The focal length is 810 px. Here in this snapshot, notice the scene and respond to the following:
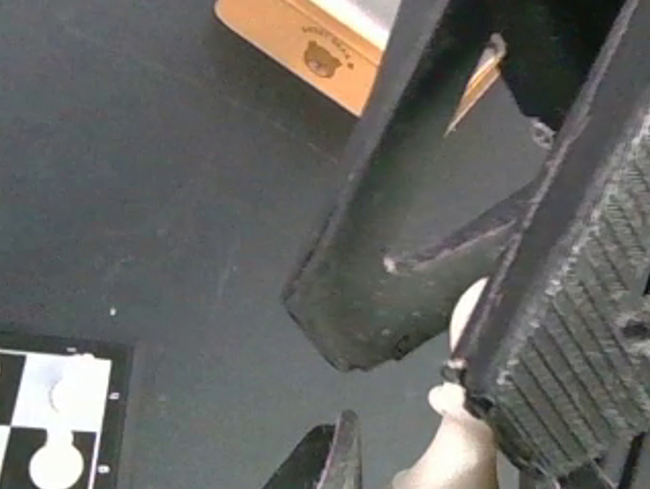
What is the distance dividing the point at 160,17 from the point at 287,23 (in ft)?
0.275

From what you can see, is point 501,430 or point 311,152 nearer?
point 501,430

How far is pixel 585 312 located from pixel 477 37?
5.3cm

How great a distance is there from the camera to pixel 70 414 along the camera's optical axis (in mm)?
339

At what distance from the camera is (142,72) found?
0.497 meters

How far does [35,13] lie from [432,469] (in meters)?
0.476

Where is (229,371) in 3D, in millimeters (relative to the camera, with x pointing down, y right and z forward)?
(59, -43, 392)

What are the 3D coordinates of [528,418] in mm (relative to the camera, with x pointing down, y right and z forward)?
(18, 21, 80)

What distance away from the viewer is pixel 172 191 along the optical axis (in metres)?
0.448

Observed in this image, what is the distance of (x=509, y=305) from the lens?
8.0 cm

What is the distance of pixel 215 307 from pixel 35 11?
0.228 metres

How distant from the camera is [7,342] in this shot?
1.154 feet

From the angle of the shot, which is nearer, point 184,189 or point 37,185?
point 37,185

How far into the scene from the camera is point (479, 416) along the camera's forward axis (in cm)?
8.2

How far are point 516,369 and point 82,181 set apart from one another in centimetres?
38.6

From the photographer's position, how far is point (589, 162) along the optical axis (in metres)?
0.076

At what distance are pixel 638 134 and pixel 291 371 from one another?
34.0cm

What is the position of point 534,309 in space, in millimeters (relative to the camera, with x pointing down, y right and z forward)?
(6, 21, 77)

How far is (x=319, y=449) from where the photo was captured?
85 mm

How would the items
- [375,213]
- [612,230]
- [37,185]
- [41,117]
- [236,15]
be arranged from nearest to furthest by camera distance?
[612,230], [375,213], [37,185], [41,117], [236,15]

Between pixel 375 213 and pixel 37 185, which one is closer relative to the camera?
pixel 375 213

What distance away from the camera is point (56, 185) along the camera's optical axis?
42.7 centimetres

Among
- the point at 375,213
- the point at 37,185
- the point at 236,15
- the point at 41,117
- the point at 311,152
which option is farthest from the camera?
the point at 236,15
